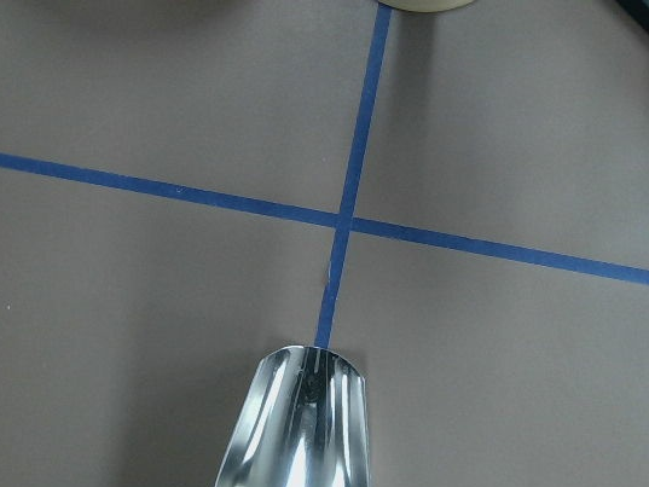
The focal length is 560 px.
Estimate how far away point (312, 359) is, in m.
0.378
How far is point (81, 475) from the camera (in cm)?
38.5
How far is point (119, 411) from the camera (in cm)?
38.7
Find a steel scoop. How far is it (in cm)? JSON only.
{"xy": [293, 480], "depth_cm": 35.6}
